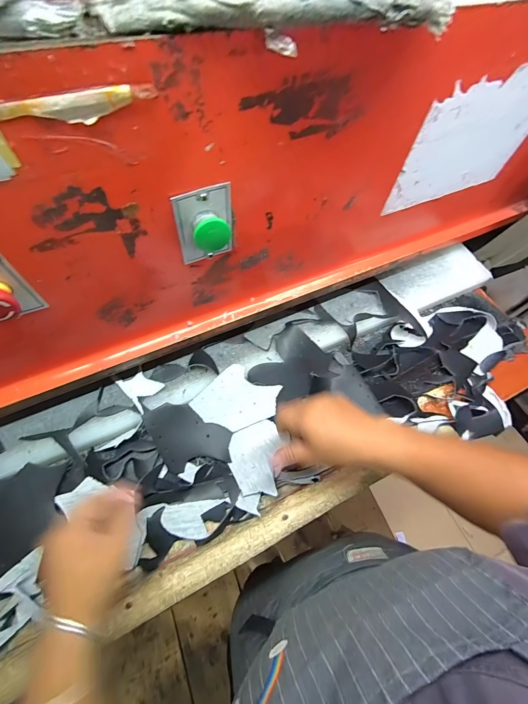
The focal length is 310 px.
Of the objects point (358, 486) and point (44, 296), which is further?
point (358, 486)

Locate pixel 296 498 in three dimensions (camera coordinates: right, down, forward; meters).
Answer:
(0.044, 0.201, 0.422)

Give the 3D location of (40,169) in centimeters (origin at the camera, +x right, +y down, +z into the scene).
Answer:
(-16.2, -13.2, 22.4)

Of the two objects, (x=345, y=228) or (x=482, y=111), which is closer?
(x=482, y=111)

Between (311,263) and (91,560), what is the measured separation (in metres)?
0.558

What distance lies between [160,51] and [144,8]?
1.9 cm

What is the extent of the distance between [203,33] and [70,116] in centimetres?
10.4

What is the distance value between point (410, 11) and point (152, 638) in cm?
146.2

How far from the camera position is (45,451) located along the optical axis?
17.05 inches

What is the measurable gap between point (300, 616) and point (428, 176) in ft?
1.814

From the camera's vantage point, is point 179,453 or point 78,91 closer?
point 78,91

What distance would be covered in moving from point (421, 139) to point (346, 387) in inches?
13.49

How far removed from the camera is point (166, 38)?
0.198m

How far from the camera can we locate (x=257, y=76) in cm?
23.9

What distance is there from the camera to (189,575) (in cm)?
36.4

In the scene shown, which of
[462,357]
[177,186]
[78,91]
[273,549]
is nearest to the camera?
[78,91]

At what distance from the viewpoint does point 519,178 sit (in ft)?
1.941

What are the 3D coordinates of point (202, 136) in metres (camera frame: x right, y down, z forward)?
(-0.052, -0.180, 0.258)

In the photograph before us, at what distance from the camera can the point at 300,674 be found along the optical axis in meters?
0.203

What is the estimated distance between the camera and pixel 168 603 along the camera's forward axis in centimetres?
35.0

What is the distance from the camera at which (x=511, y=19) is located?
299 mm

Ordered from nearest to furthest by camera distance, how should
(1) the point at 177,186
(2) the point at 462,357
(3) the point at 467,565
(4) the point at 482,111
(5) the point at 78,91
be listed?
(5) the point at 78,91, (3) the point at 467,565, (1) the point at 177,186, (4) the point at 482,111, (2) the point at 462,357

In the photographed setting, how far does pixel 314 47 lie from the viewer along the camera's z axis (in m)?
0.241
